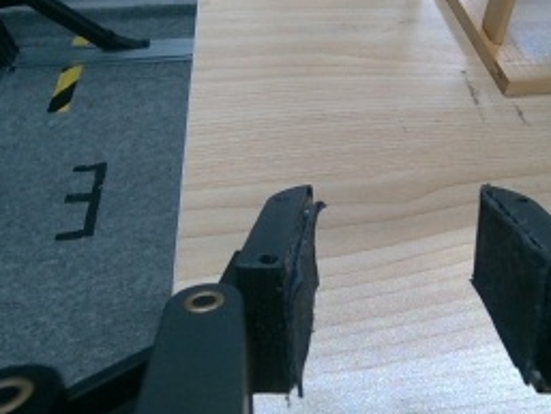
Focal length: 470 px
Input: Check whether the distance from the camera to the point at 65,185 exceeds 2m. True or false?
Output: false
